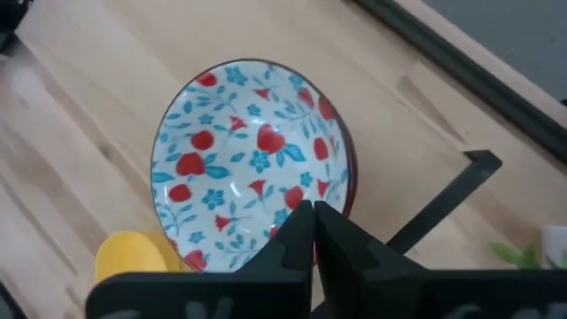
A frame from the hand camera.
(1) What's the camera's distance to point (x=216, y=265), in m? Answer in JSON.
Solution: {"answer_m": 0.164}
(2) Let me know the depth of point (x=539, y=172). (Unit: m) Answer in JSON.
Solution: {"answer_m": 0.306}
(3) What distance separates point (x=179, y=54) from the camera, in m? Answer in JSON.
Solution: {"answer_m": 0.251}
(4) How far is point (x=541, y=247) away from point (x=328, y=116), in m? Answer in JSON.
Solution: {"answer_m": 0.307}
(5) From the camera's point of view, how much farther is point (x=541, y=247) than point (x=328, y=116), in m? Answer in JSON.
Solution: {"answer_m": 0.153}
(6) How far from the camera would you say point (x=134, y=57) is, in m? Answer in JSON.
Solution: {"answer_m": 0.263}
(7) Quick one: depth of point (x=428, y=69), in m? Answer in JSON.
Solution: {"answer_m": 0.334}
